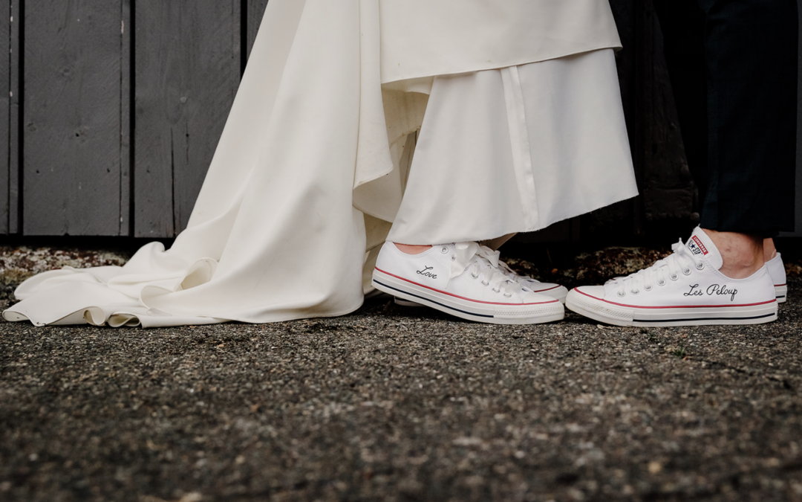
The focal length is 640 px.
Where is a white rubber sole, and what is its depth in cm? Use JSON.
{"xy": [668, 312], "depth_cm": 86.5}
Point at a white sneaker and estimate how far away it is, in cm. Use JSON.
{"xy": [679, 292], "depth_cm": 86.2}
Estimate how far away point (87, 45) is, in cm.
125.3
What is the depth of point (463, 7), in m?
0.894
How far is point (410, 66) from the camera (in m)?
0.921
